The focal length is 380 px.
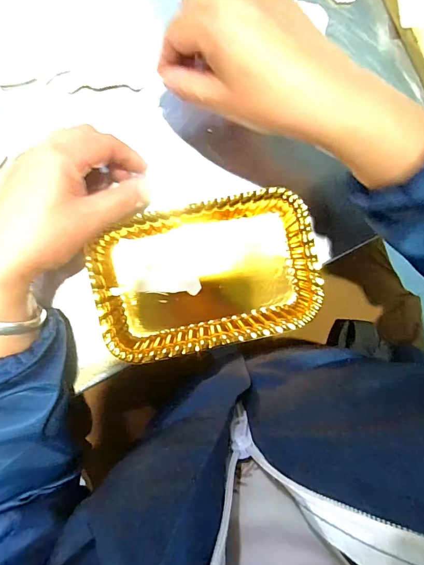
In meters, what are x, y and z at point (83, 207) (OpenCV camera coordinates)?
(-0.085, -0.050, 0.252)

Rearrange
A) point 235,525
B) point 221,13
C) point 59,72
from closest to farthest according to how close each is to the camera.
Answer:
point 235,525 < point 221,13 < point 59,72

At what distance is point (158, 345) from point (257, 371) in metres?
0.09

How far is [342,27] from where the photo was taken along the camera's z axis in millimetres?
359

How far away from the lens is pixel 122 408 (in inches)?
15.32

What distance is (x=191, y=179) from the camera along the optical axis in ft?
1.16

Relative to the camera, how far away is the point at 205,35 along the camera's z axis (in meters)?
0.22

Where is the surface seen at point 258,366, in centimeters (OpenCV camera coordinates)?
(3.6, 6.4, 29.4)

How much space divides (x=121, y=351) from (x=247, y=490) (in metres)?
0.17

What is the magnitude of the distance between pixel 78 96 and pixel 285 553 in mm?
355

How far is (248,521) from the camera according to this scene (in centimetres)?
18.0

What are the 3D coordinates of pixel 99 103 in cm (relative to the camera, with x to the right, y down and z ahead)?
(-9.9, -15.7, 33.2)

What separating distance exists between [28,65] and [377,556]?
40.3 cm

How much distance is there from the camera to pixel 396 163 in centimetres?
22.9

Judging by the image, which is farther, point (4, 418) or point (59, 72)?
point (59, 72)

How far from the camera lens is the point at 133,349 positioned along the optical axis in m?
0.32

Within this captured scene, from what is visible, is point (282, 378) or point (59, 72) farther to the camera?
point (59, 72)

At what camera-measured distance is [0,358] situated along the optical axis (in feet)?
0.82

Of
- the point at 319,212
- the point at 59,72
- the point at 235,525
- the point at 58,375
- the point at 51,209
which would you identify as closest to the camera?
the point at 235,525

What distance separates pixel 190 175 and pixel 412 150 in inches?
7.44

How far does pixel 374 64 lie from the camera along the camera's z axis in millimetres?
362

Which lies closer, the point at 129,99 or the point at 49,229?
the point at 49,229

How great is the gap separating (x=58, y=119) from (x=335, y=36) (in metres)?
0.27
